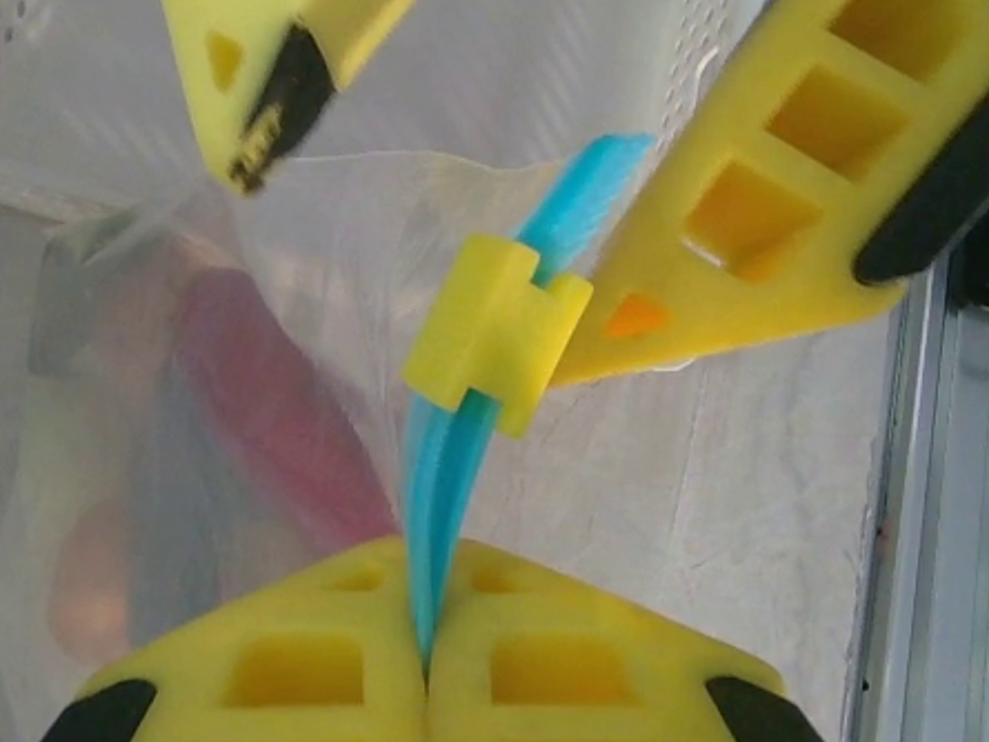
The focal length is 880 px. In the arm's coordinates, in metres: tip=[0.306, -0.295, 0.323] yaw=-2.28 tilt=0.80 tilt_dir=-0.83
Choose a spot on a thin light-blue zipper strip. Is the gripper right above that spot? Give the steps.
Thin light-blue zipper strip: at (445, 476)
Going straight down, the gripper lands at: (341, 573)
Gap right in the image ≈ -0.002 m
Gap up in the image ≈ 0.010 m
Image right, in the arm's axes = (cos(yaw), sin(yaw)) = (cos(-2.28), sin(-2.28)) = (-0.651, -0.759)
Image up, in the arm's axes = (-sin(yaw), cos(yaw)) = (0.759, -0.651)
Move = gap right * image right + gap up * image up = -0.002 * (-0.651, -0.759) + 0.010 * (0.759, -0.651) = (0.009, -0.005) m
Goal = tip + move = (0.306, -0.295) + (0.009, -0.005) = (0.315, -0.300) m
Length of the move = sqrt(0.009^2 + (-0.005)^2) = 0.010 m
Lined up (within 0.02 m)? 0.010 < 0.02, so yes
